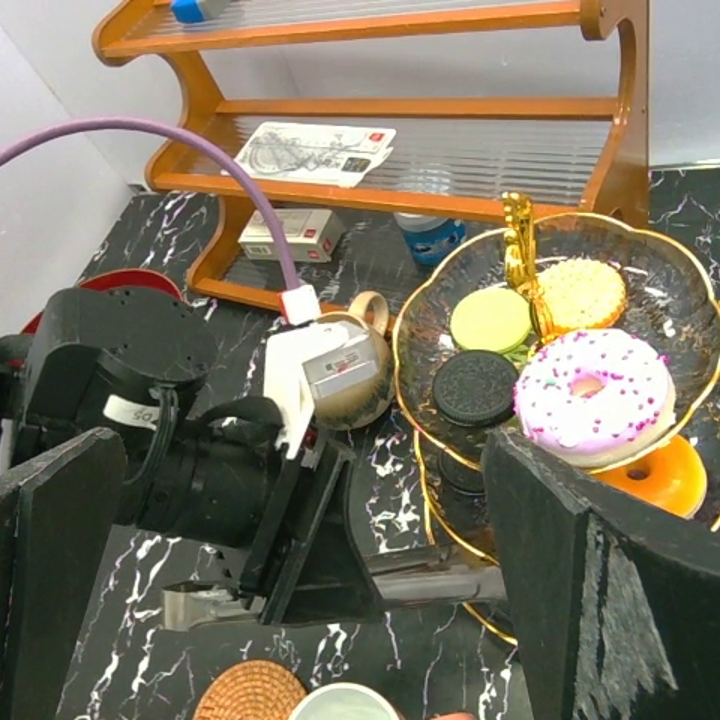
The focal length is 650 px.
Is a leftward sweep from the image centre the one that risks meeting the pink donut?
no
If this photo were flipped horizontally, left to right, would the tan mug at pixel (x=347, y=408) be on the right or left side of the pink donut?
right
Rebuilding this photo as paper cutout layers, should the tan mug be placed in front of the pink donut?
no
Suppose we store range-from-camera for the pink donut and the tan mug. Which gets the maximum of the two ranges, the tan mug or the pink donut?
the tan mug
